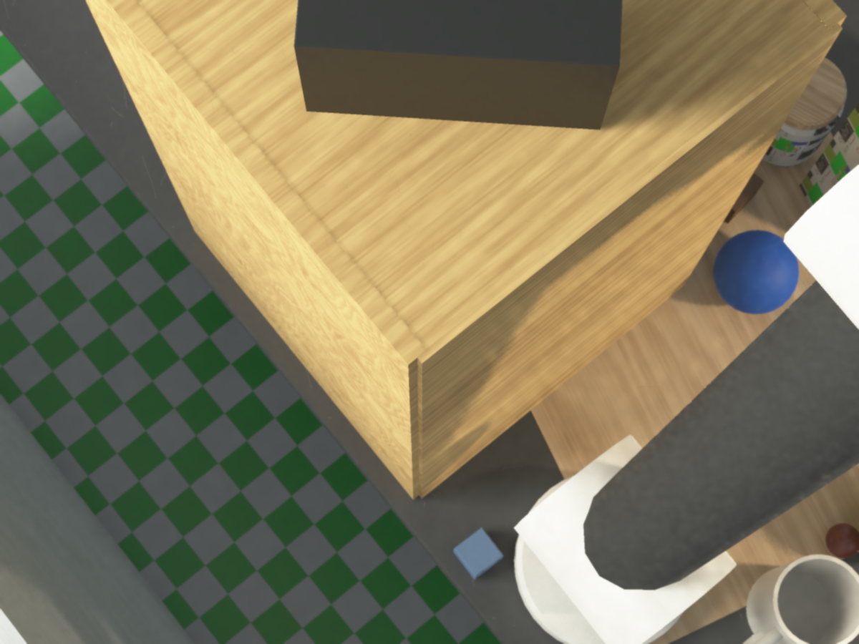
Question: How far is the ball at column 755, row 272 from where the picture was taken?
Answer: About 1.32 m from the camera.

Question: please estimate depth for the block at column 478, row 553
Answer: I'd estimate 1.31 m.

Question: Is the distance from the camera to the spot at column 235, row 556 greater than the distance to the spot at column 475, row 547? (yes/no)
Answer: yes

Question: If I drew a straight line from the ball at column 755, row 272 to the block at column 478, row 553, how long would it be?
Answer: My estimate is 0.30 m.

Question: Along the viewing direction, how far away is the spot at column 840, row 11?
Answer: It's about 0.86 m away.

Question: please estimate depth for the spot at column 783, row 340
Answer: 0.79 m or so.

